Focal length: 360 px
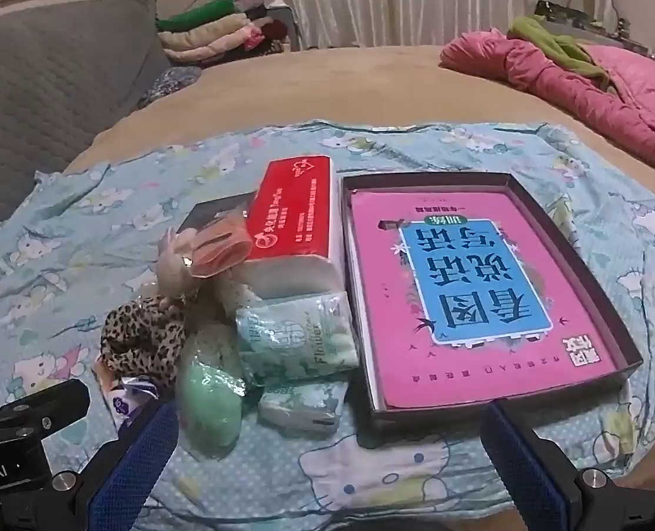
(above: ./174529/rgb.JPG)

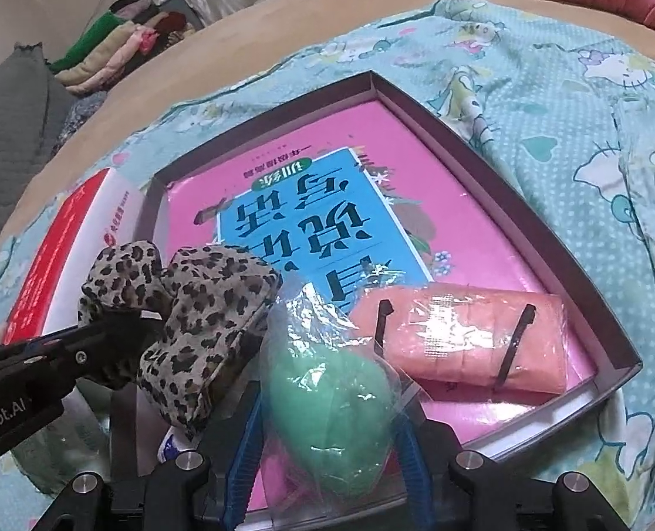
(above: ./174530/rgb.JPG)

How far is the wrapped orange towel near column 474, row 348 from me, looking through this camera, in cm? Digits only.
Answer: 12.8
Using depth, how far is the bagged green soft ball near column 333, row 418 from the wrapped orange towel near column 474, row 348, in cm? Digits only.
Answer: 6.5
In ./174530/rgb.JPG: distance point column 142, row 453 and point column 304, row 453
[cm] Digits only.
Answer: 11.5
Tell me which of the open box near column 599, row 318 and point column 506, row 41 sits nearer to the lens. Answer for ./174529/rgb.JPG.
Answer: open box near column 599, row 318
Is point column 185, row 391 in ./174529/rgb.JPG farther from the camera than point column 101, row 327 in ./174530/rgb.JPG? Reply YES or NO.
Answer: YES
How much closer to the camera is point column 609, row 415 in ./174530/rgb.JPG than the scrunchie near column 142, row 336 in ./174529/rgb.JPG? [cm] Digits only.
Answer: 15.6
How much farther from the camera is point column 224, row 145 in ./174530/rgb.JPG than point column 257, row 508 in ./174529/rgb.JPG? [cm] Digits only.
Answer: 11.4
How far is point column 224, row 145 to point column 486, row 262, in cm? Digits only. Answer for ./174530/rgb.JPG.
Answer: 25.1
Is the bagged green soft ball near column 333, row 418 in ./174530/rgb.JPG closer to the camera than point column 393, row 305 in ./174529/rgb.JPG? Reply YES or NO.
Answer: YES
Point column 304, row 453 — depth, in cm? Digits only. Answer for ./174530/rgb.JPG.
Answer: 9.6
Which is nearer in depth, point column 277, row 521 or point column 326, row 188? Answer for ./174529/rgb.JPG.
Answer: point column 277, row 521
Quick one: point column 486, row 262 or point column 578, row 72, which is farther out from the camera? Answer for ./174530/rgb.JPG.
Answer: point column 578, row 72
